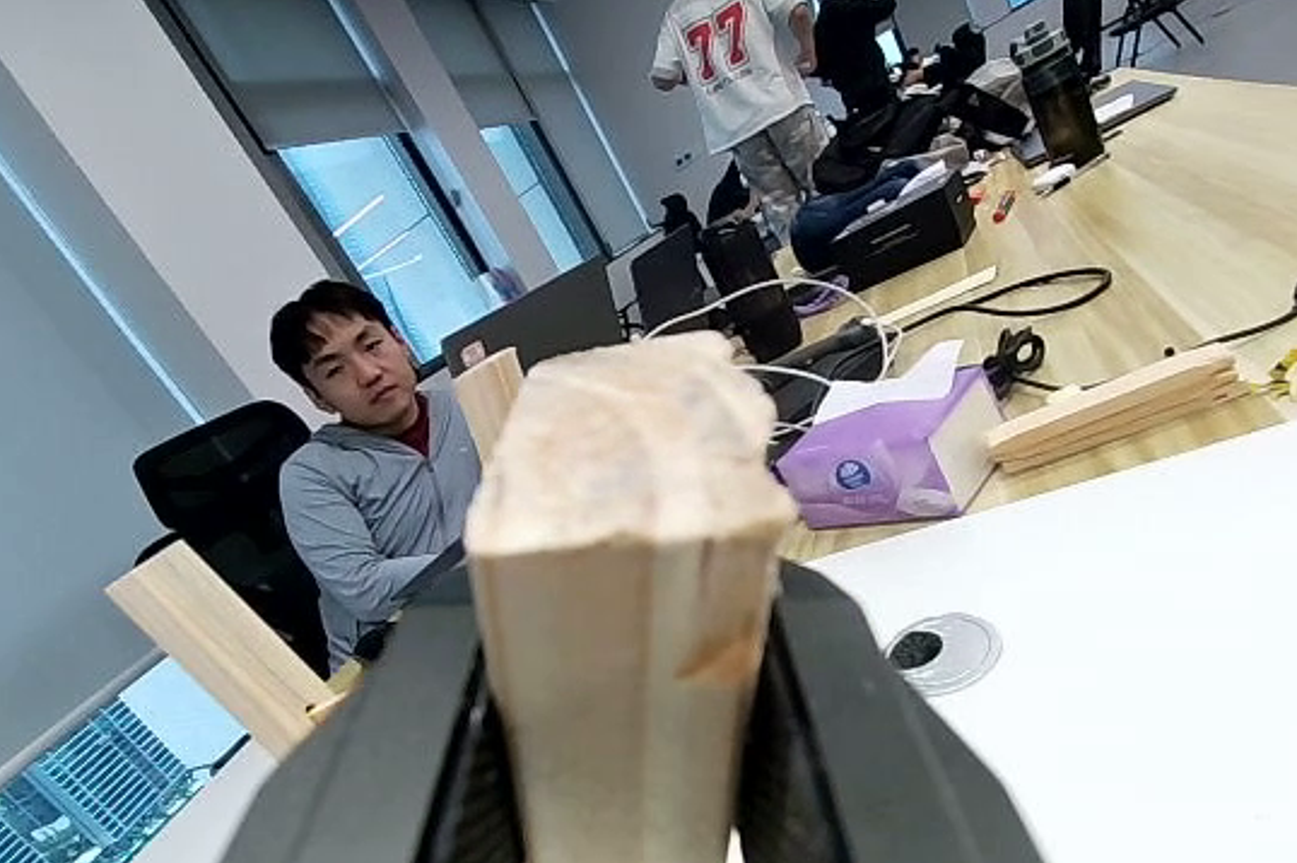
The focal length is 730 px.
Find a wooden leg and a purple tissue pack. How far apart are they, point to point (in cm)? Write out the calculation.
Wooden leg: at (630, 517), depth ~ 6.2 cm
Purple tissue pack: at (893, 461), depth ~ 47.5 cm
Offset across the image ~ 17.3 cm
Depth offset = 47.5 - 6.2 = 41.3 cm
Straight-line distance = sqrt(offset across the image**2 + depth offset**2) = sqrt(17.3**2 + 41.3**2) = 44.8 cm
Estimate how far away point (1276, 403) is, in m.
0.401
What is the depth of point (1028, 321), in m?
0.692
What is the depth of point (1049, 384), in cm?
56.6
